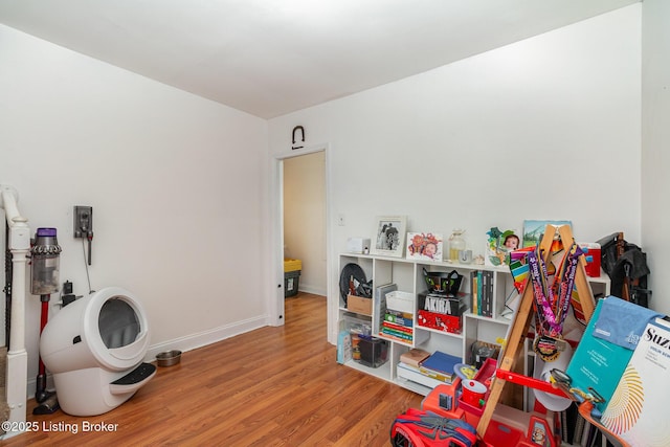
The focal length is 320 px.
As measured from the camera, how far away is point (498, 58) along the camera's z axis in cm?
233

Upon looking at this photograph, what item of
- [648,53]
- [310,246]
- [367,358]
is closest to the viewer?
[648,53]

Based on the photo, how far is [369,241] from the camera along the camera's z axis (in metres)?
2.96

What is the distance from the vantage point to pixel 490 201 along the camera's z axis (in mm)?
2363

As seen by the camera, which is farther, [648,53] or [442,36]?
[442,36]

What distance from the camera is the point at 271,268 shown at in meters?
3.86

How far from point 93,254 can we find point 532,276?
3.01 m

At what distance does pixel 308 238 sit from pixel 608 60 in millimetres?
4387

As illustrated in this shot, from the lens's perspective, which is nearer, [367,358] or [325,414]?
[325,414]

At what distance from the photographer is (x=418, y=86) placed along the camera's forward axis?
8.96ft

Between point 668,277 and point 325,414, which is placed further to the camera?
point 325,414

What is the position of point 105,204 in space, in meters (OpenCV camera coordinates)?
(-1.88, -0.15, 2.62)

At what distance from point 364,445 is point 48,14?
3.23 meters

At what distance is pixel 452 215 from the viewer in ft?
8.32

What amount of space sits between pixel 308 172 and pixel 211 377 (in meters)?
3.65

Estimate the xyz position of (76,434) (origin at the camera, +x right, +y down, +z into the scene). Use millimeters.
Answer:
(-1532, 1255, 1897)

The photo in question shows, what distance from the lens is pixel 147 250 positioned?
9.43 ft

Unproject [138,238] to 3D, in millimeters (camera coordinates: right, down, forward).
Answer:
(-1730, 129, 2818)

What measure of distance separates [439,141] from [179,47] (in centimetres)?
211

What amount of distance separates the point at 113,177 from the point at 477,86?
3.01 m

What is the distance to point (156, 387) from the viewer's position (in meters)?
2.43

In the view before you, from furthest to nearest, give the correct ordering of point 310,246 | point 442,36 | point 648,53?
1. point 310,246
2. point 442,36
3. point 648,53

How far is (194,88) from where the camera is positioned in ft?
10.0
